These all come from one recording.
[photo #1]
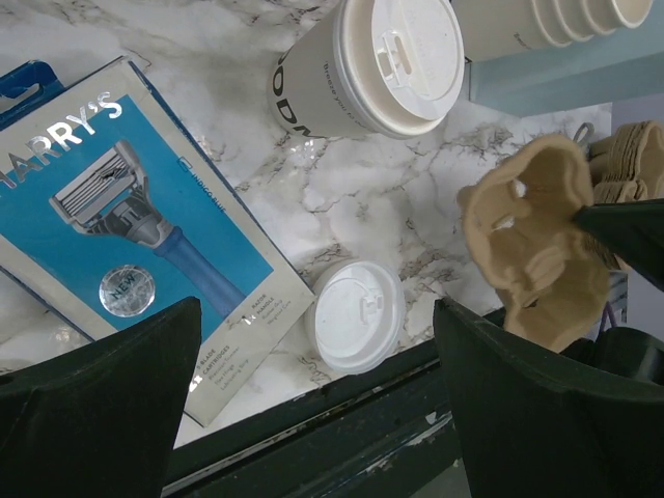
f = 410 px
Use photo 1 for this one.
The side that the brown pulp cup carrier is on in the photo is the right.
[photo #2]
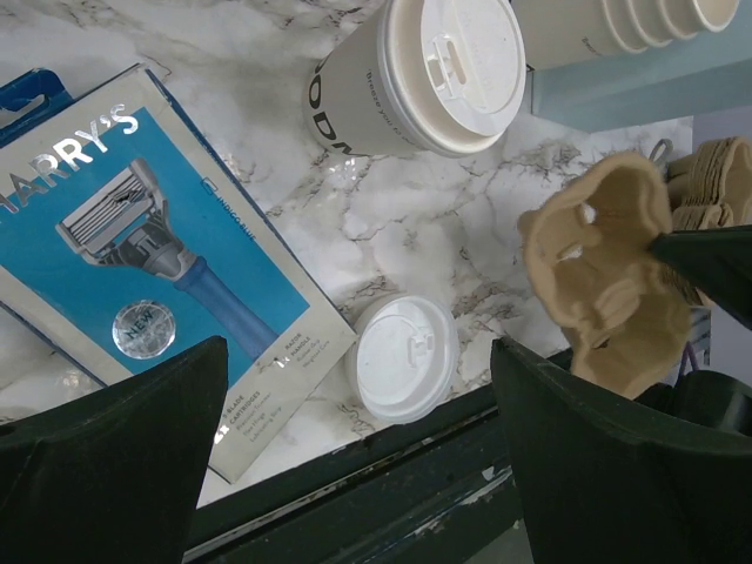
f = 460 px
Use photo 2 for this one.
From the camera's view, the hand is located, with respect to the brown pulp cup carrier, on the left.
